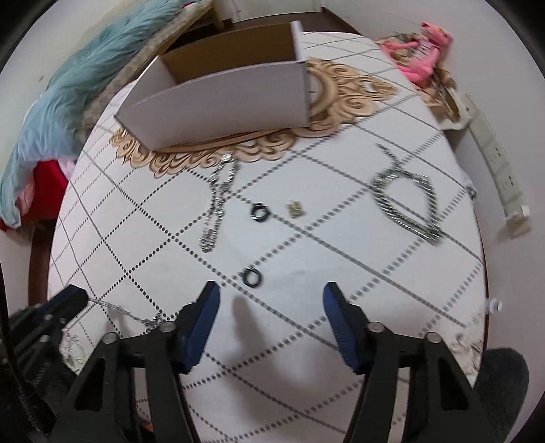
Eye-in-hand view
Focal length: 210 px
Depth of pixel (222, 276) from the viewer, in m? 0.147 metres or so.
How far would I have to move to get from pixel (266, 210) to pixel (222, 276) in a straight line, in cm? It's about 5.8 centimetres.
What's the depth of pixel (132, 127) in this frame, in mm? Pixel (132, 127) sits about 158 millimetres away.
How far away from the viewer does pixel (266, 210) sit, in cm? The depth is 15.5 centimetres.
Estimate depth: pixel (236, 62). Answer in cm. Depth: 19.7 centimetres.
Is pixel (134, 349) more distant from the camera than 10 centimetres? nope
